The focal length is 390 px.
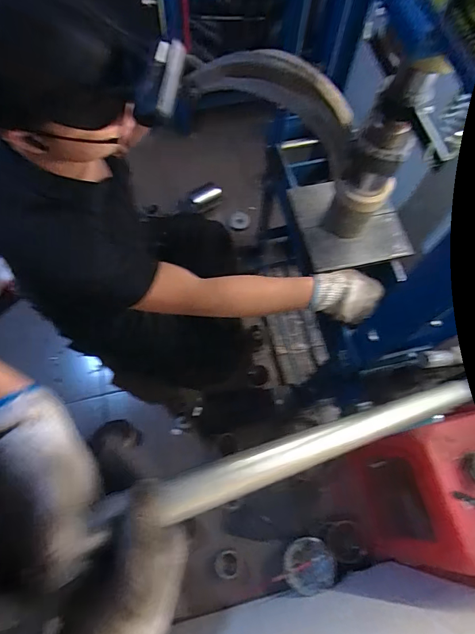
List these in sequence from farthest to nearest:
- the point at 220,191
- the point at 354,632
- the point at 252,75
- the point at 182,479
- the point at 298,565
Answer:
1. the point at 220,191
2. the point at 298,565
3. the point at 354,632
4. the point at 252,75
5. the point at 182,479

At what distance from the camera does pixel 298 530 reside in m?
1.023

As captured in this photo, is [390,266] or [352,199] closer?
[352,199]

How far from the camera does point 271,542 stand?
3.350ft

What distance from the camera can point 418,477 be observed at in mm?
768

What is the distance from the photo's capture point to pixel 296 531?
1.021 metres

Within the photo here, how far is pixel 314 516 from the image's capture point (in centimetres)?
105.4

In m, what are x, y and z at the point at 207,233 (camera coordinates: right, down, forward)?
(-0.093, -0.256, 1.197)

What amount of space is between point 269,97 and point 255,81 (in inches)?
1.66

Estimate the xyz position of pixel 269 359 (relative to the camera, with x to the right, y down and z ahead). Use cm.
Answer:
(10.2, 13.4, 121.8)

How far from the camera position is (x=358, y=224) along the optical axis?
2.447ft

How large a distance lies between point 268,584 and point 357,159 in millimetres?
1024

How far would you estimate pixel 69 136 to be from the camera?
0.477 meters

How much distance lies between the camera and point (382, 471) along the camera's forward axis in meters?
1.124

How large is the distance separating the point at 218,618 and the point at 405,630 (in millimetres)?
466

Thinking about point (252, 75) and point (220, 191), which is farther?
point (220, 191)

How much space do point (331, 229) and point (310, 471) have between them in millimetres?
703

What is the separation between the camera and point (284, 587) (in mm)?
1001

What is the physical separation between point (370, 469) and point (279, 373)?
0.379 meters

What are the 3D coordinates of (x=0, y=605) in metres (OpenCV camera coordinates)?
(-0.131, 0.160, 0.215)

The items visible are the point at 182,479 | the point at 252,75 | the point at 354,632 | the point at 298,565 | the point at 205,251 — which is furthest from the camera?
the point at 205,251

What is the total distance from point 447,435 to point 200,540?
672 millimetres

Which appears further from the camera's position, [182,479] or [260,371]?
[260,371]
